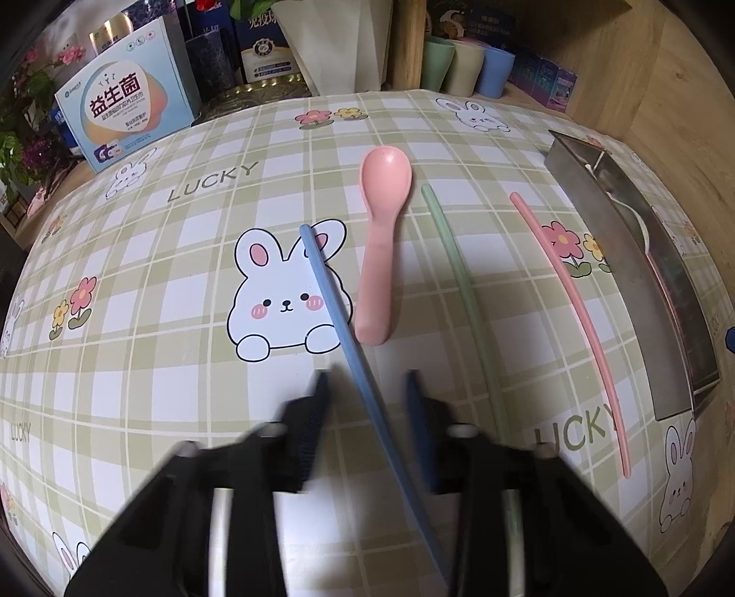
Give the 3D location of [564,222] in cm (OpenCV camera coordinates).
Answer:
(16.9, -7.0, 19.0)

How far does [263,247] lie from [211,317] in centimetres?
5.6

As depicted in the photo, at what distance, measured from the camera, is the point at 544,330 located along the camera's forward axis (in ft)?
0.469

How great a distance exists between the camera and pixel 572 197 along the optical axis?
201 mm

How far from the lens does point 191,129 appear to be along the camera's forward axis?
28.5cm

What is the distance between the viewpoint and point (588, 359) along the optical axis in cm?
13.3

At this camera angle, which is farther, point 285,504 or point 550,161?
point 550,161

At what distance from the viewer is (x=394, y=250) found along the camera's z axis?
169 millimetres

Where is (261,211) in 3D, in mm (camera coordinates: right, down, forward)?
(-76, -68, 188)

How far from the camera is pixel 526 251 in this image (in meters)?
0.171

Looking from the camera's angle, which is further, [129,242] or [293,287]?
[129,242]

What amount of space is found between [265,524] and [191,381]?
0.373 ft

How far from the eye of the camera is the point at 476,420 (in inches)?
4.76

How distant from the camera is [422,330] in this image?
5.67 inches

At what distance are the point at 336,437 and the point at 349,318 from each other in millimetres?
61

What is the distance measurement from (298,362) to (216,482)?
8.1 centimetres

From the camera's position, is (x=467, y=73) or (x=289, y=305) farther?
(x=467, y=73)

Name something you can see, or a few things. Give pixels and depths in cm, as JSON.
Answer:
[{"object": "pink spoon", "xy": [379, 248], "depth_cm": 14.5}, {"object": "pink chopstick", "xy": [571, 284], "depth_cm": 15.4}, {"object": "tablecloth", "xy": [161, 368], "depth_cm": 13.2}, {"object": "green chopstick", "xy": [460, 276], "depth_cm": 15.9}, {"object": "blue chopstick", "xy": [329, 294], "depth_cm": 15.2}]
